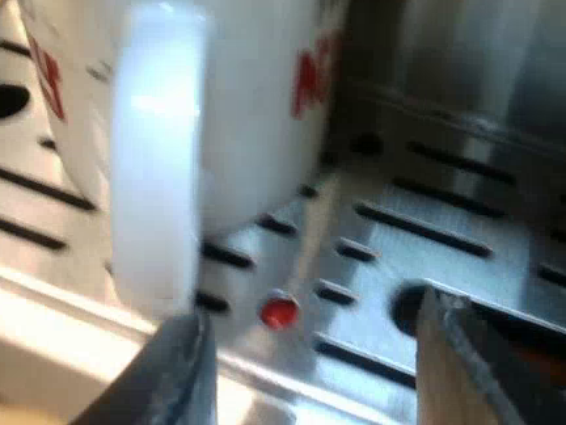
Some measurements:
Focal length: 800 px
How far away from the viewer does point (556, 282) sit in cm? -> around 23.9 centimeters
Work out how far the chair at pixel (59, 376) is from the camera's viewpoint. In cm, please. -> No chair in view, so I can't say.
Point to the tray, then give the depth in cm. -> (468, 238), 24.3 centimeters
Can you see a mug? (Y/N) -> Y
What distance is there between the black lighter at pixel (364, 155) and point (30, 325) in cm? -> I can't answer that: there isn't a black lighter in the photo.
